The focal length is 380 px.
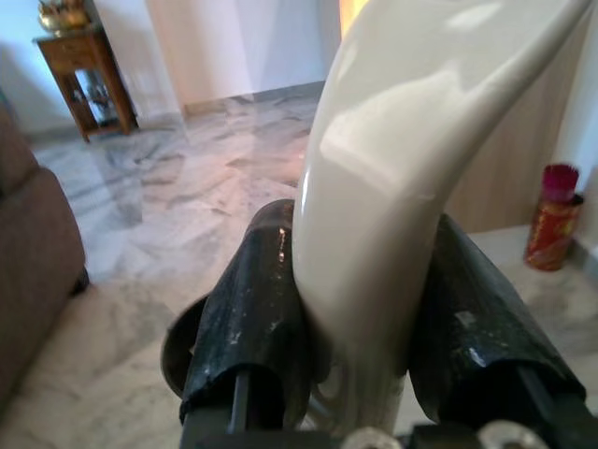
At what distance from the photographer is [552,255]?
3.415 feet

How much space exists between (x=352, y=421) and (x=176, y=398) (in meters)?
0.992

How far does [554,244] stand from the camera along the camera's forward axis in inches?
40.07

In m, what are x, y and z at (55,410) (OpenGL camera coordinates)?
(-0.612, -0.482, -0.935)

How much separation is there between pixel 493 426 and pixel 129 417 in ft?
3.390

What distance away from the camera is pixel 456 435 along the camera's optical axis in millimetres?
84

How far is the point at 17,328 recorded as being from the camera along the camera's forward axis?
0.904 meters

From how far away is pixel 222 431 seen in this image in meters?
0.080

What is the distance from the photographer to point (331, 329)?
0.065 m

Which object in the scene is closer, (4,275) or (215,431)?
(215,431)

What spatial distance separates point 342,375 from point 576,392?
0.185 ft

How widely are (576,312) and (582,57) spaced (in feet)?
2.104

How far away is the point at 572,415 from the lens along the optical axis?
3.13 inches

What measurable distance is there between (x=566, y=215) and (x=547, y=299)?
227mm

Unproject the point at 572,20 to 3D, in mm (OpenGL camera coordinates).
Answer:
(47, 34, -66)

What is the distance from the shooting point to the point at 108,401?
935 mm

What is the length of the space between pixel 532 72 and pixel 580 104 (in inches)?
45.80

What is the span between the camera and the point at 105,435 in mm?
871

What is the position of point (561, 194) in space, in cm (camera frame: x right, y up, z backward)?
(66.0, 5.9, -95.2)
